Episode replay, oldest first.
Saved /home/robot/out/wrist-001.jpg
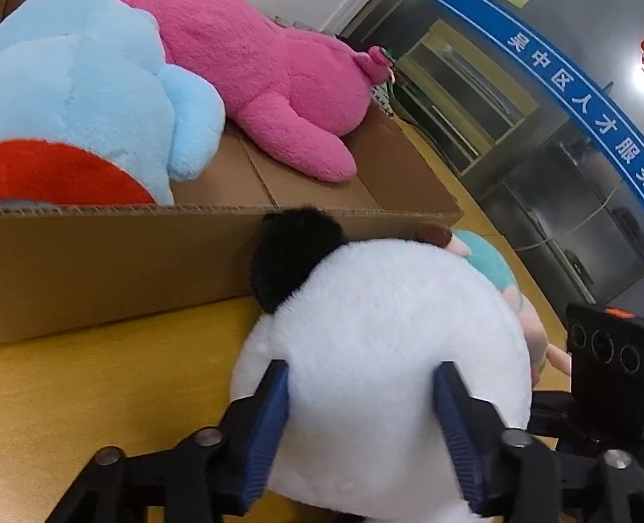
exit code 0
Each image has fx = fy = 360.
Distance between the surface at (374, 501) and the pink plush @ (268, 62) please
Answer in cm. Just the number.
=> 31.5
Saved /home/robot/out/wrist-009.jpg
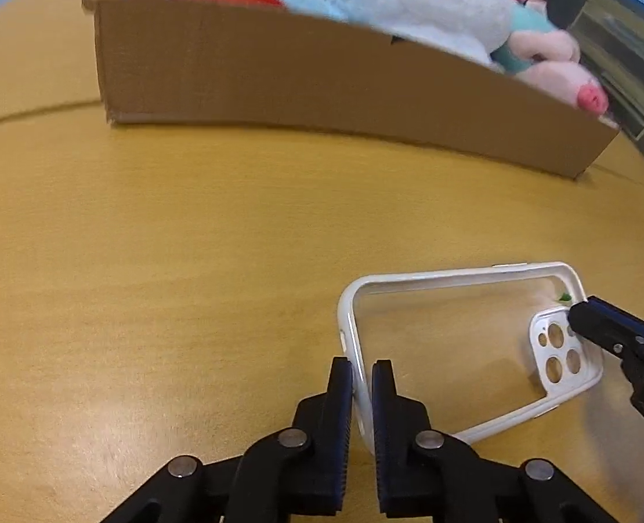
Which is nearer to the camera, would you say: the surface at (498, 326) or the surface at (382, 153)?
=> surface at (498, 326)
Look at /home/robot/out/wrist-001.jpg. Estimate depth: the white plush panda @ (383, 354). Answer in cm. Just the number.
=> 11.9
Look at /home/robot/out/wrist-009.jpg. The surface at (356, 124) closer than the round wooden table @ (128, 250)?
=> No
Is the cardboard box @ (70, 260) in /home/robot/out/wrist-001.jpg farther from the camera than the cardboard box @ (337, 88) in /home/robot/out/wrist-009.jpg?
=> No
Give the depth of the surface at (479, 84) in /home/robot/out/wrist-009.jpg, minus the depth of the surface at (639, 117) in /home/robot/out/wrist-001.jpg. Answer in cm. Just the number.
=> -32.4
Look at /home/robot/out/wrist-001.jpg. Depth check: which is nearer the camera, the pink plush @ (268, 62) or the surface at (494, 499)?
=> surface at (494, 499)
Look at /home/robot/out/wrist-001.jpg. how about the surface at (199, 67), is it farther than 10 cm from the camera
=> Yes
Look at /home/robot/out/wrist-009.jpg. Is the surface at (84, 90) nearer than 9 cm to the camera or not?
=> No
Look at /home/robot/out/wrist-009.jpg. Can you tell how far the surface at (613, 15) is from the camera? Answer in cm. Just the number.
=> 53.7
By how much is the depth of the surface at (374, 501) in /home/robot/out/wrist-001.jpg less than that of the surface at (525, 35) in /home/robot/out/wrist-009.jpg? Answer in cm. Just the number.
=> 12.7
